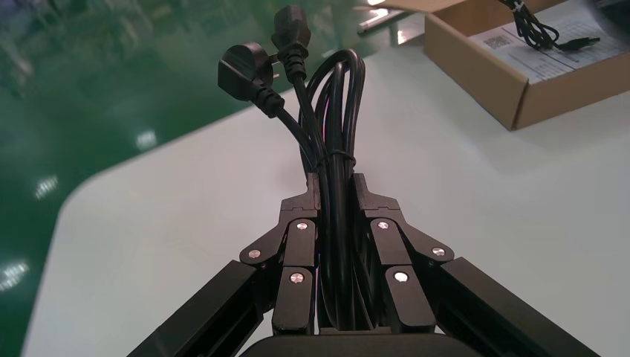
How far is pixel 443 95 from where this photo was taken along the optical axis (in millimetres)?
368

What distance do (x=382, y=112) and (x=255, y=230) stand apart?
0.198m

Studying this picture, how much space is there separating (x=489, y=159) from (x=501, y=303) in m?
0.243

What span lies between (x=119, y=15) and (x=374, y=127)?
3.324 metres

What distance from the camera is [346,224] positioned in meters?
0.144

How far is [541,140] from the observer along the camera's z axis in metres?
0.291

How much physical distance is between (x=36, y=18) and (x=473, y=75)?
3594mm

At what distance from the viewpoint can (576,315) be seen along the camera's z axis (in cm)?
19.9

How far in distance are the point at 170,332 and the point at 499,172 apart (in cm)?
28.7

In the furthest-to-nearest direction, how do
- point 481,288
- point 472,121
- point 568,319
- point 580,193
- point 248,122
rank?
point 248,122
point 472,121
point 580,193
point 568,319
point 481,288

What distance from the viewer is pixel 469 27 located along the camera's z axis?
1.354ft

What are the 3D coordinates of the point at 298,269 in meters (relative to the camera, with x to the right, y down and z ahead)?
(-0.005, 0.026, 0.097)

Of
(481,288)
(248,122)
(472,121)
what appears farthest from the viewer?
(248,122)

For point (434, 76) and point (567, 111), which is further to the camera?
point (434, 76)

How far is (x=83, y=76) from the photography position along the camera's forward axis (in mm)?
2376

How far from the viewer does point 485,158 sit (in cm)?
29.6

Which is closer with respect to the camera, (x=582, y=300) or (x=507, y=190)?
(x=582, y=300)

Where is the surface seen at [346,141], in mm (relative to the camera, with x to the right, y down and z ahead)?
(15, -20, 163)

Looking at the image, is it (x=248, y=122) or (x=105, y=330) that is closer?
(x=105, y=330)

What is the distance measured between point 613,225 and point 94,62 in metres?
3.124

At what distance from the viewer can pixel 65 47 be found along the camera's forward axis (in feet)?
8.634

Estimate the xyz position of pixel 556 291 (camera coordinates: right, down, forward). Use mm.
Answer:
(158, 72, 210)

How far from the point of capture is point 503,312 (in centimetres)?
8.0
